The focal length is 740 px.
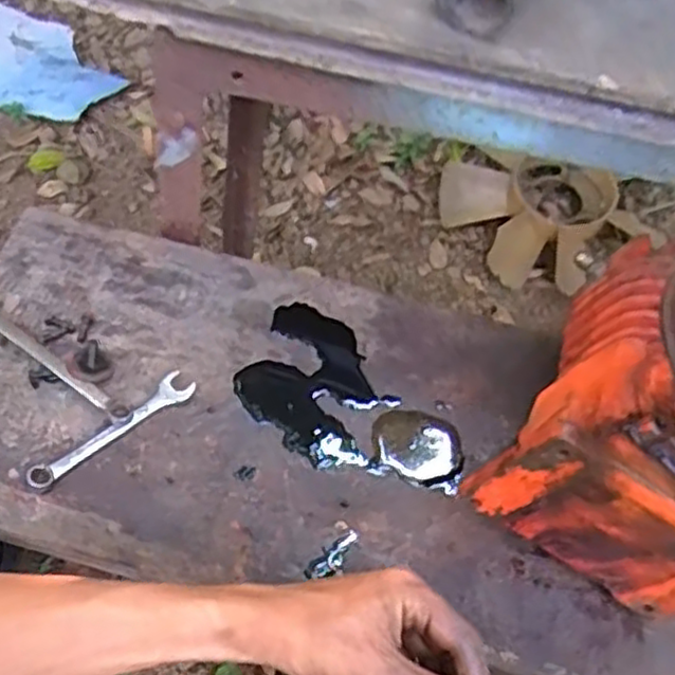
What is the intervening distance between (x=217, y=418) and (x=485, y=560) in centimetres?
21.5

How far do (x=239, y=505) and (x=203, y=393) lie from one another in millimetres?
97

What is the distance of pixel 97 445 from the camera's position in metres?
0.51

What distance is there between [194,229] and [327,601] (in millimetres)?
396

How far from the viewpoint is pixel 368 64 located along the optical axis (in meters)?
0.52

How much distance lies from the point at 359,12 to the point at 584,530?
1.143 feet

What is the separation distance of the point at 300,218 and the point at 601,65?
2.876 feet

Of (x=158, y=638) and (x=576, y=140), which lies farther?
(x=576, y=140)

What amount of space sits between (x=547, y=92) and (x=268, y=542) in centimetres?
32.6

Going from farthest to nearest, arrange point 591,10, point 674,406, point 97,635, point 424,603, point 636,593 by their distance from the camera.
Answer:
point 591,10
point 636,593
point 674,406
point 424,603
point 97,635

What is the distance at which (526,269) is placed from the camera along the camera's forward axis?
1.34 metres

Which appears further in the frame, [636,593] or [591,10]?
[591,10]

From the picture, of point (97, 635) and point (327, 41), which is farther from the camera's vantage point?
point (327, 41)

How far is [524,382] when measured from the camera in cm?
60.8

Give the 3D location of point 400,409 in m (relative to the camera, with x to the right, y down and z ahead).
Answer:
(0.045, 0.060, 0.586)

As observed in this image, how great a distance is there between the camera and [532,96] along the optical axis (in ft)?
1.72

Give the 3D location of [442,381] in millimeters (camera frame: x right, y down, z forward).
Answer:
(78, 40, 607)

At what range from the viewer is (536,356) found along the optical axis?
24.19 inches

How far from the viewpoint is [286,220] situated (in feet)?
4.37

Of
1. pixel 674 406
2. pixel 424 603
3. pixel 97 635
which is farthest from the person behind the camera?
pixel 674 406

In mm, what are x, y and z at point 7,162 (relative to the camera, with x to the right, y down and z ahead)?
(-581, -299, 1309)

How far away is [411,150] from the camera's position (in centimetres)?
143.9

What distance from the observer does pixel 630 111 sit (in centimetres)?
51.7
